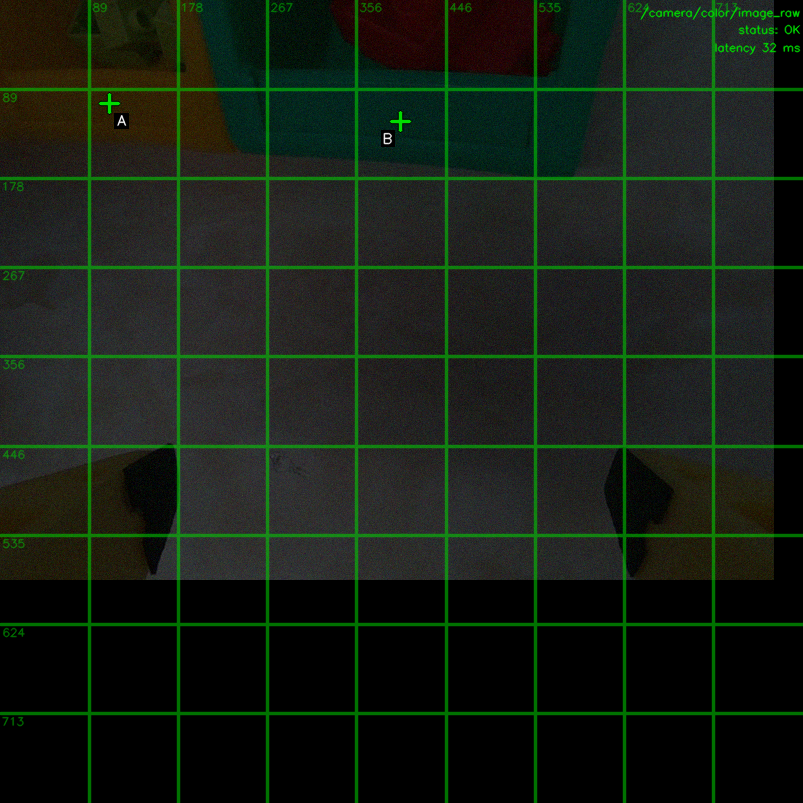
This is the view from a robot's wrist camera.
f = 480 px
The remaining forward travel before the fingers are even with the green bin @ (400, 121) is 93 millimetres.
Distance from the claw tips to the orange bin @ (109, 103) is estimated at 180 millimetres.
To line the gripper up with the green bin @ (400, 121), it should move 4 millimetres right and 56 millimetres up.
